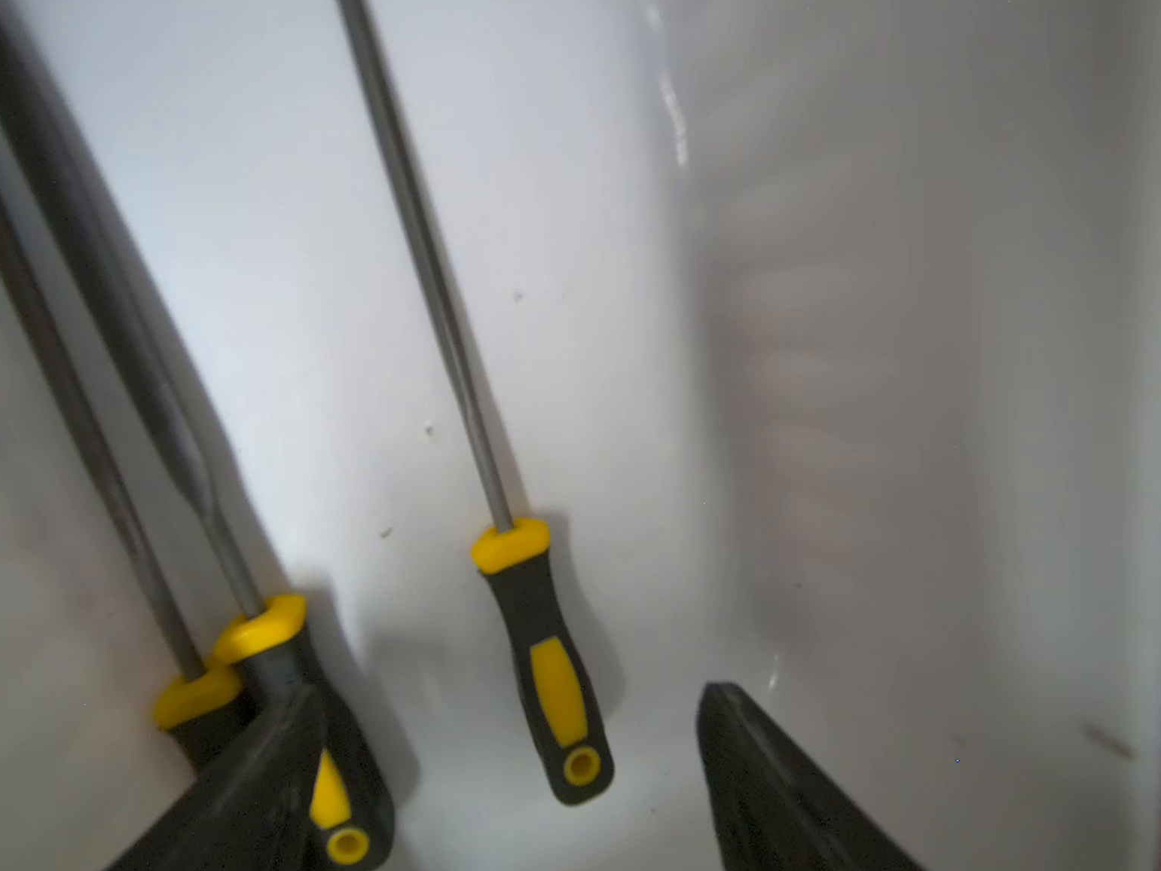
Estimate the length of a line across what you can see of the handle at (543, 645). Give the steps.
Physical span ≈ 6.0 cm
Endpoints: (507, 532), (593, 797)
Apparent span = sqrt((593 - 507)^2 + (797 - 532)^2) = 279 px
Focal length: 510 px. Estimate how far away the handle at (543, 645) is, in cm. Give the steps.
Depth = focal length * physical span / apparent span = 510 * 6.0 / 279 = 11.0 cm
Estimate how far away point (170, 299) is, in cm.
9.0
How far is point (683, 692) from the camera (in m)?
0.130
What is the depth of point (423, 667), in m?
0.115
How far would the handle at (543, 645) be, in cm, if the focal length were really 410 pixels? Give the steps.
Depth = focal length * physical span / apparent span = 410 * 6.0 / 279 = 8.8 cm
